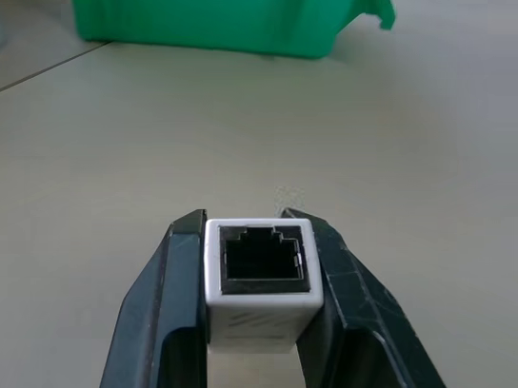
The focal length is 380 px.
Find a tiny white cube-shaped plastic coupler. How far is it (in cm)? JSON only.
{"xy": [263, 272], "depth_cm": 7.6}
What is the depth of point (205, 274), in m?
0.068
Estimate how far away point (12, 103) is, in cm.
15.9
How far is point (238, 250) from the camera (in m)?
0.074
